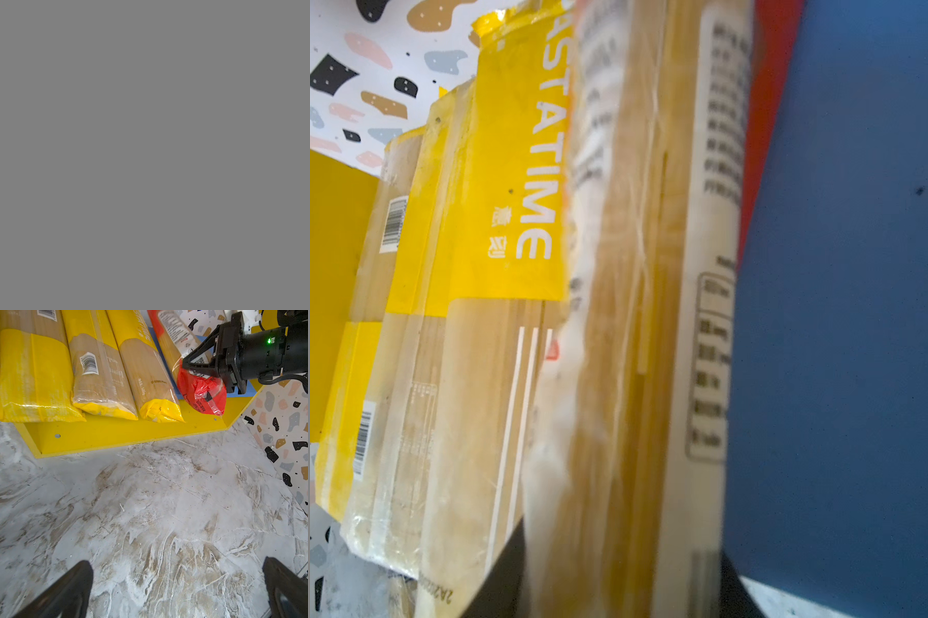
Q: Estimate depth: the red spaghetti pack @ [202, 395]. Answer in a sentence.
A: The distance from the camera to the red spaghetti pack @ [202, 395] is 296 millimetres.
Q: How far into the scene is the spot at [125, 370], counting from the camera? Answer in a sentence.
A: Seen from the camera, the spot at [125, 370] lies at a depth of 302 millimetres.
Q: How far from the camera would you say the spot at [29, 394] is? Answer in a sentence.
A: Seen from the camera, the spot at [29, 394] lies at a depth of 229 millimetres.
Q: please estimate depth for the spot at [96, 398]
Answer in a sentence.
A: From the lens, the spot at [96, 398] is about 246 millimetres away.
Q: Looking at this photo, what's the depth of the spot at [173, 377]? Answer in a sentence.
A: Looking through the camera, the spot at [173, 377] is about 339 millimetres away.
